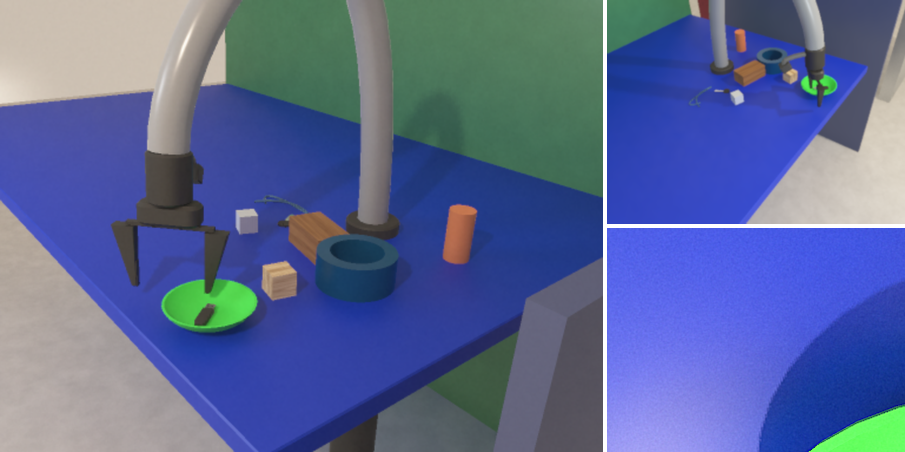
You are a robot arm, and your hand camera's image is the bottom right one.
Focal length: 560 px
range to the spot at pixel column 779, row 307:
14.0 centimetres
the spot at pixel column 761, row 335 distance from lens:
14.3 centimetres
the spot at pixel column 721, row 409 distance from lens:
15.2 centimetres
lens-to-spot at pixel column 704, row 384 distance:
14.9 centimetres
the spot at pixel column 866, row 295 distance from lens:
13.9 centimetres
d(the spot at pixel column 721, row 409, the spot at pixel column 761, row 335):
2.5 centimetres
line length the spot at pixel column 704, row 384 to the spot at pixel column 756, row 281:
3.2 centimetres
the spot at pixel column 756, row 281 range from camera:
13.7 centimetres
